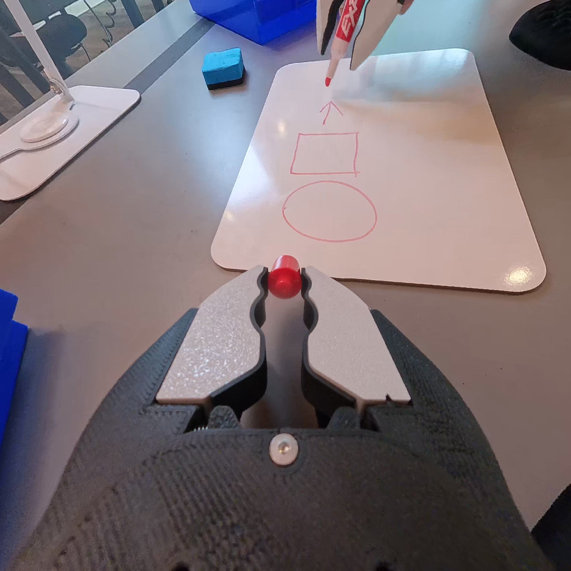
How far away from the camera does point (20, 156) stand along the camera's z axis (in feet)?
0.990

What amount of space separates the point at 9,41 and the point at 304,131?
150.9 centimetres

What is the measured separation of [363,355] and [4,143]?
51.3 centimetres

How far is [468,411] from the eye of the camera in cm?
6.2

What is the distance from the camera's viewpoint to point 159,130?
296 mm

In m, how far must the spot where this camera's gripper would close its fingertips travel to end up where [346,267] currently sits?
0.053

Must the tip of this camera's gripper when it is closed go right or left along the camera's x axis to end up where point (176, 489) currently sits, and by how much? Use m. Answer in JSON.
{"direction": "left", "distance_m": 0.020}

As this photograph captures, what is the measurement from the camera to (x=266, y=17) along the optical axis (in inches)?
13.38

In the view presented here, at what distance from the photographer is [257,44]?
0.373 m

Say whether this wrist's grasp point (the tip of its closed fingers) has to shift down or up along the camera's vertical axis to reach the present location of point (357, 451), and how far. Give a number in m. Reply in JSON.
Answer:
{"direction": "down", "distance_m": 0.043}

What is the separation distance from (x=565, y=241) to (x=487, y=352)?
0.332 feet

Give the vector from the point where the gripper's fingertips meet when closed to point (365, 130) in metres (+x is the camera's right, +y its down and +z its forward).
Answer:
(0.080, -0.147, 0.096)

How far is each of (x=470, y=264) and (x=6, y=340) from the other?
12.13 inches

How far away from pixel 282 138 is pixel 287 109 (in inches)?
2.08

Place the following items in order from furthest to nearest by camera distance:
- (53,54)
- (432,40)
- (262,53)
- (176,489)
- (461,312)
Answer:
(53,54) → (262,53) → (432,40) → (461,312) → (176,489)

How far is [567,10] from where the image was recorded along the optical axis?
10.00 inches

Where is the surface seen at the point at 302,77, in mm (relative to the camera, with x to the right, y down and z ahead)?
(21, -262, 303)

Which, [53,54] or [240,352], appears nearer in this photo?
[240,352]

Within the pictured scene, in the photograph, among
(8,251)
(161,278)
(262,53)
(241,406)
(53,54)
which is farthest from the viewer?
(53,54)

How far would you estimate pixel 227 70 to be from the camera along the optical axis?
30.8cm

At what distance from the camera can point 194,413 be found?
60 millimetres

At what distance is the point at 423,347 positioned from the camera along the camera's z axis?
142 millimetres

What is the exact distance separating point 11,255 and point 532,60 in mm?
565

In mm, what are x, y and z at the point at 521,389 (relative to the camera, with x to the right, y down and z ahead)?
(124, 55, 126)

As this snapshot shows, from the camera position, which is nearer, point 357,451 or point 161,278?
point 357,451

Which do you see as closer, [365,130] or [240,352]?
[240,352]

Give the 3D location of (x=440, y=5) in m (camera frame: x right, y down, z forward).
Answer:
(0.224, -0.404, 0.346)
